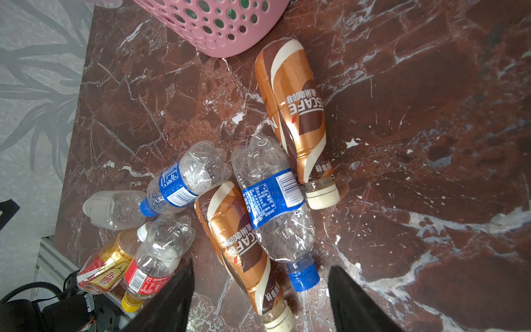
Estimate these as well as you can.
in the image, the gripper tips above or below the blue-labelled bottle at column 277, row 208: Below.
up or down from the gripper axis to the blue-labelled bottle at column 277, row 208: Down.
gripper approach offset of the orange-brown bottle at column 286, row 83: 134 mm.
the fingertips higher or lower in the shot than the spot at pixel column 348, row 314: Higher.
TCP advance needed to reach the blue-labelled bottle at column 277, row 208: 96 mm.
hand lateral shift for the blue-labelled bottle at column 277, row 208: Right: 22 mm.
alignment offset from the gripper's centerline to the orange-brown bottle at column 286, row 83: Right: 30 mm, up: 74 mm.
